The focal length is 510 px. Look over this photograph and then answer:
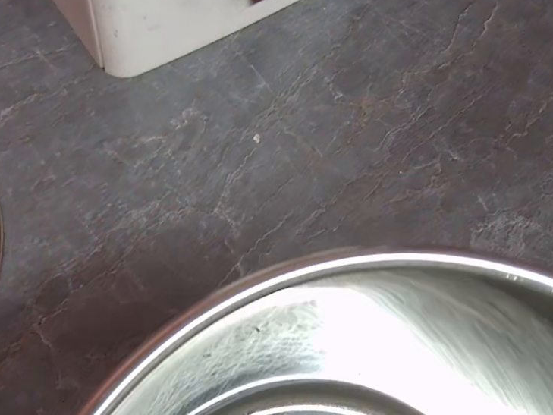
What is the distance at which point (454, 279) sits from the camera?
0.188 meters

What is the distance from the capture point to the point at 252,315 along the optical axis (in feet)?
0.578

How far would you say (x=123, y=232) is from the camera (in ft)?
1.154

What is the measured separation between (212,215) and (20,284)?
0.457 feet

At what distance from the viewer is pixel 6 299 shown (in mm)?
313

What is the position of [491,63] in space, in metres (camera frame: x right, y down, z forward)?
(0.177, -0.109, 0.488)

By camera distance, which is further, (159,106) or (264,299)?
(159,106)

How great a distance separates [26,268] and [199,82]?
0.646 ft

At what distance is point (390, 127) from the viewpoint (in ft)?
1.431

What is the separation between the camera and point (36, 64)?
1.364ft

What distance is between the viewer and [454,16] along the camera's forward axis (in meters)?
0.512

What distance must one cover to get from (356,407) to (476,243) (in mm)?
155

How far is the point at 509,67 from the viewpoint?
1.601 feet

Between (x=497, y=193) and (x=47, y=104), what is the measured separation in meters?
0.351

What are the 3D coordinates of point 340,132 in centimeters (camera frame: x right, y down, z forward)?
(4.6, -5.2, 42.6)

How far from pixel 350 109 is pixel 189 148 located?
0.442 feet

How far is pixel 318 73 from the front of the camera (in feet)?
1.490

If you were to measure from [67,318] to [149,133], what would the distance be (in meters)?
0.151

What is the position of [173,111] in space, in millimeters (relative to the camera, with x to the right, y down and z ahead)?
(-84, -69, 412)
